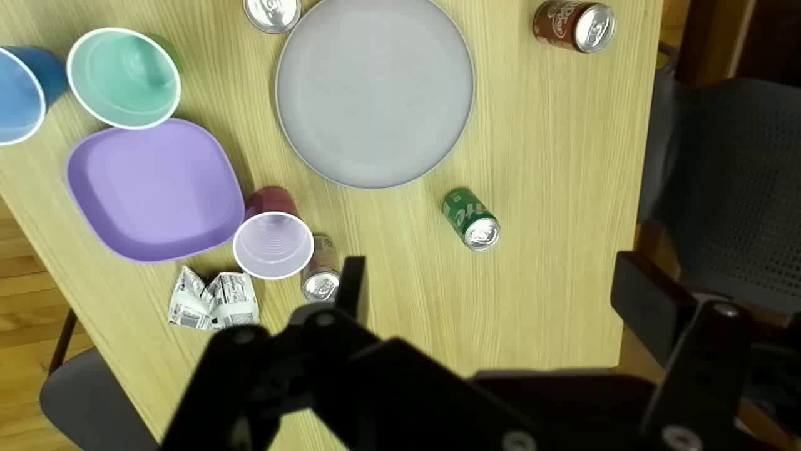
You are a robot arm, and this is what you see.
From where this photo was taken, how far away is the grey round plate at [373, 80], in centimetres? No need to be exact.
60 cm
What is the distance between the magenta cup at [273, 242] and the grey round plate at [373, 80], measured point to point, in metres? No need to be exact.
0.25 m
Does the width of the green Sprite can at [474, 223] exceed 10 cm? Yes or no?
No
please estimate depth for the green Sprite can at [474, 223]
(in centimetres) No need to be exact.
62 cm
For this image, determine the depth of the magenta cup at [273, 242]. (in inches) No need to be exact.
24 in
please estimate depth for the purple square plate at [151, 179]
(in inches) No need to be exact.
23 in
